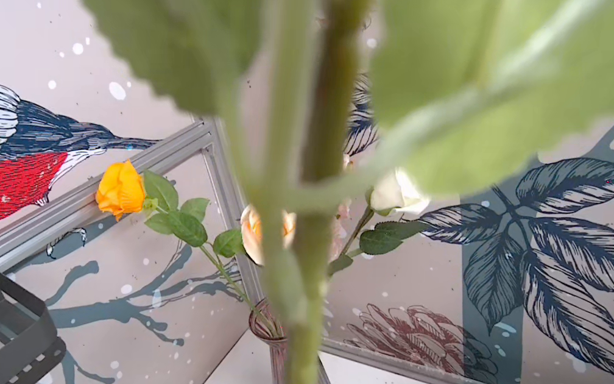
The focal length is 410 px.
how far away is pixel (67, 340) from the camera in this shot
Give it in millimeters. Around 559 millimeters
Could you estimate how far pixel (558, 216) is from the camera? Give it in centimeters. Around 52.2 centimeters
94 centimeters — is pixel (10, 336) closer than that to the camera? Yes
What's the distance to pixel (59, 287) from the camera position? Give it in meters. Around 0.550 meters
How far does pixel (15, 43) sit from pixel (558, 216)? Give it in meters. Around 0.692 meters
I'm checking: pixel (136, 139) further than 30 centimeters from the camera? Yes
